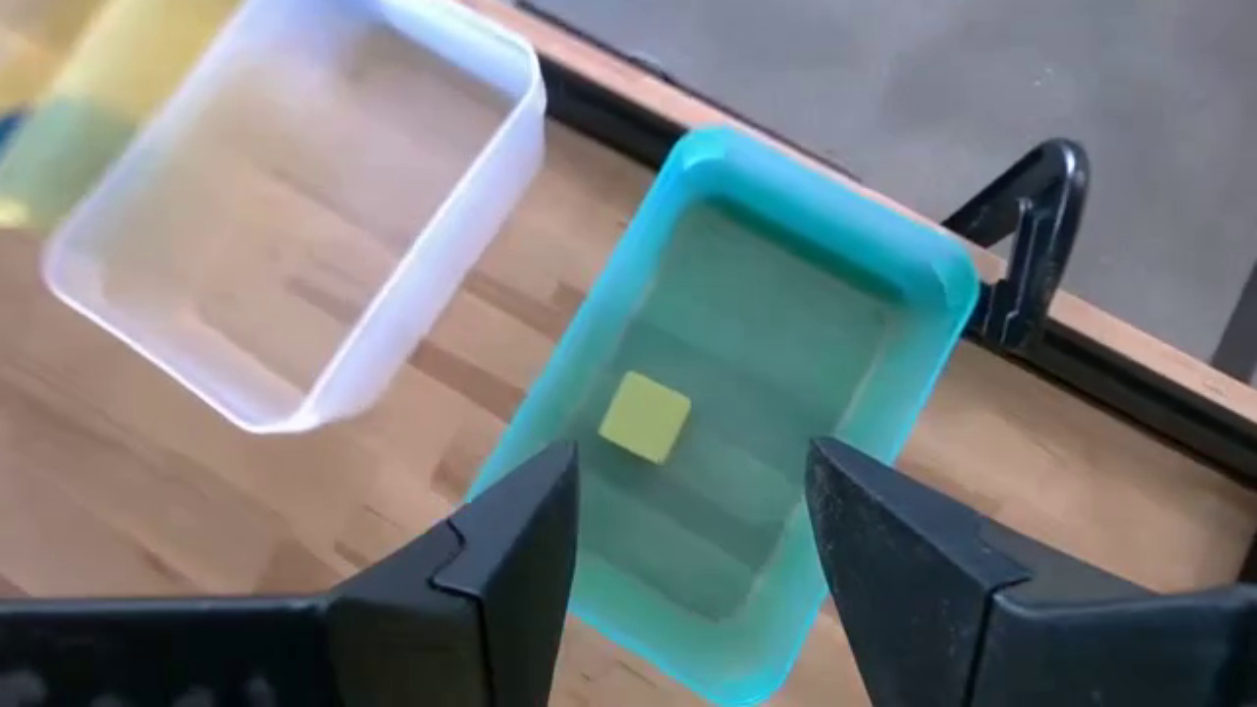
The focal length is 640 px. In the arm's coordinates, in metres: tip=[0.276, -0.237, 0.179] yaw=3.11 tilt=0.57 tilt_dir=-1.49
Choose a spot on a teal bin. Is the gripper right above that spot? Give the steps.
Teal bin: pixel (863, 275)
Spot straight below the gripper: (692, 481)
Gap right in the image ≈ 0.080 m
Gap up in the image ≈ 0.095 m
Image right, in the arm's axes = (cos(yaw), sin(yaw)) = (cos(3.11), sin(3.11)) = (-1.000, 0.032)
Image up, in the arm's axes = (-sin(yaw), cos(yaw)) = (-0.032, -1.000)
Move = gap right × image right + gap up × image up = 0.080 × (-1.000, 0.032) + 0.095 × (-0.032, -1.000) = (-0.083, -0.092) m
Target = tip + move = (0.276, -0.237) + (-0.083, -0.092) = (0.193, -0.329) m
Length of the move = √((-0.083)² + (-0.092)²) = 0.124 m
Lined up (within 0.02 m)? 0.124 ≥ 0.02, so no
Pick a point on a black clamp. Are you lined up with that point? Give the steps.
Black clamp: pixel (1032, 224)
Spot straight below the gripper: (692, 481)
Gap right in the image ≈ 0.152 m
Gap up in the image ≈ 0.111 m
Image right, in the arm's axes = (cos(yaw), sin(yaw)) = (cos(3.11), sin(3.11)) = (-1.000, 0.032)
Image up, in the arm's axes = (-sin(yaw), cos(yaw)) = (-0.032, -1.000)
Move = gap right × image right + gap up × image up = 0.152 × (-1.000, 0.032) + 0.111 × (-0.032, -1.000) = (-0.156, -0.106) m
Target = tip + move = (0.276, -0.237) + (-0.156, -0.106) = (0.120, -0.343) m
Length of the move = √((-0.156)² + (-0.106)²) = 0.189 m
Lined up (within 0.02 m)? 0.189 ≥ 0.02, so no
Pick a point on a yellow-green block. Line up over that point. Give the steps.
Yellow-green block: pixel (643, 417)
Spot straight below the gripper: (692, 481)
Gap right in the image ≈ -0.021 m
Gap up in the image ≈ 0.026 m
Image right, in the arm's axes = (cos(yaw), sin(yaw)) = (cos(3.11), sin(3.11)) = (-1.000, 0.032)
Image up, in the arm's axes = (-sin(yaw), cos(yaw)) = (-0.032, -1.000)
Move = gap right × image right + gap up × image up = -0.021 × (-1.000, 0.032) + 0.026 × (-0.032, -1.000) = (0.020, -0.027) m
Target = tip + move = (0.276, -0.237) + (0.020, -0.027) = (0.296, -0.264) m
Length of the move = √(0.020² + (-0.027)²) = 0.034 m
Lined up before moving (within 0.02 m)? 0.034 ≥ 0.02, so no
